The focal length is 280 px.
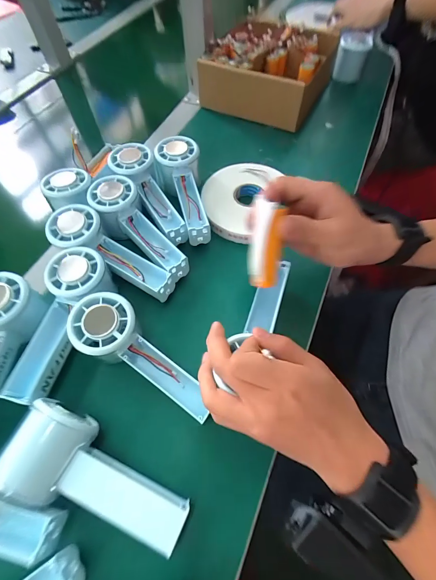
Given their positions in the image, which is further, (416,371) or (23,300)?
(416,371)

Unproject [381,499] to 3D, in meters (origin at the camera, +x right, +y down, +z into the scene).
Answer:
(0.104, 0.134, 0.181)

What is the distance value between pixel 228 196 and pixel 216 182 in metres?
0.029

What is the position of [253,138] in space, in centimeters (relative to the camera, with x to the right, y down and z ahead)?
(5.6, -24.5, 44.6)

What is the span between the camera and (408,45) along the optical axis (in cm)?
52.2

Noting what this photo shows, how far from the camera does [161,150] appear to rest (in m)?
0.363

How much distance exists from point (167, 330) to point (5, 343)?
0.154m

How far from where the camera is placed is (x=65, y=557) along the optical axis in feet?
0.636

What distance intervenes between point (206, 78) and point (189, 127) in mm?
76

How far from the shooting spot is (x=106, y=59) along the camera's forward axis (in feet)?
3.709

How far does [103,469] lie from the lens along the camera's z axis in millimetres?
215

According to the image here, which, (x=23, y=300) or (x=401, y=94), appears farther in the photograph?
(x=401, y=94)

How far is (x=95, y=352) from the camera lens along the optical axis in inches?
9.20

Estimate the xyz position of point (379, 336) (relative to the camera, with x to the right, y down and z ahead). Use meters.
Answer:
(0.231, 0.066, 0.404)

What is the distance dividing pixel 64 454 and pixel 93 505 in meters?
0.044

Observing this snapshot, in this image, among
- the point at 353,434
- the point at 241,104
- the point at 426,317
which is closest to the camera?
the point at 353,434

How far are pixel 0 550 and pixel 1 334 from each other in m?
0.163

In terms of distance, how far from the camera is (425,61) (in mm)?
546

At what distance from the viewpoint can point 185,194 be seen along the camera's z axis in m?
0.361

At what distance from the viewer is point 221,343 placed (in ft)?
0.730

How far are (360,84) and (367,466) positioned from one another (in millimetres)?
656

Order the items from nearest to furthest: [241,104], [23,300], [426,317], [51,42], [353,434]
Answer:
[353,434]
[23,300]
[426,317]
[241,104]
[51,42]

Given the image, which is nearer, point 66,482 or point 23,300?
point 66,482
